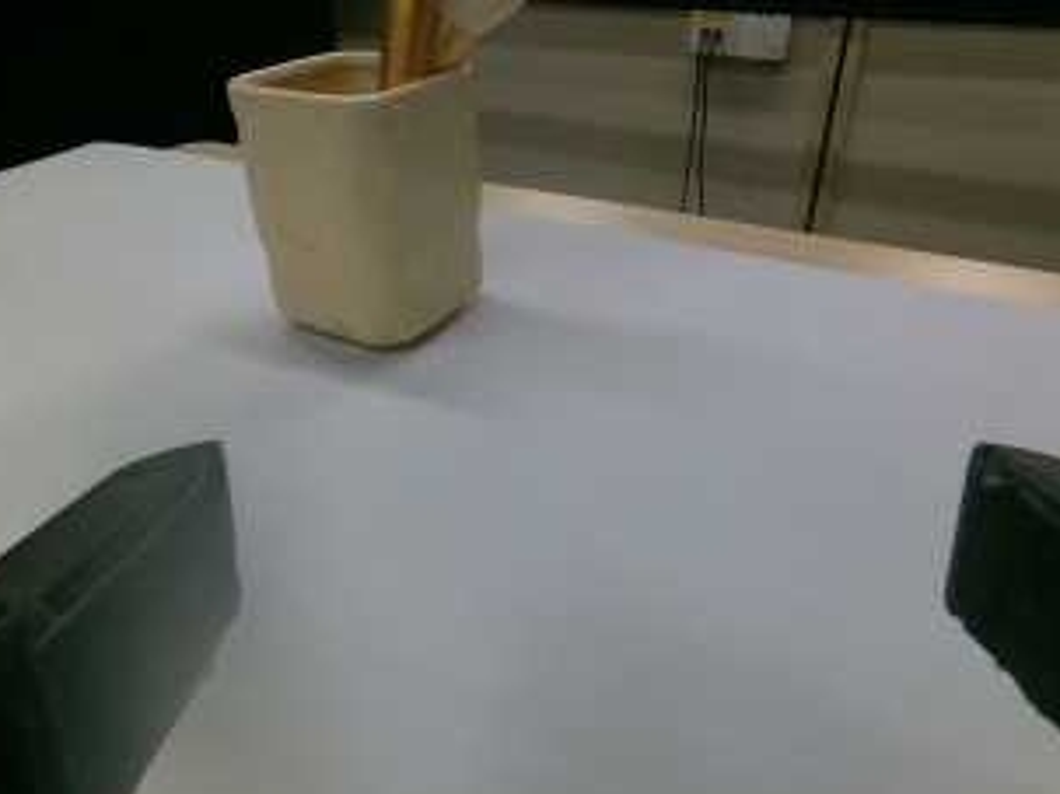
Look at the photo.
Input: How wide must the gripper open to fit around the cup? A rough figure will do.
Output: The cup: about 10 cm.
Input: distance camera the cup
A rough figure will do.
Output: It's 29 cm away.
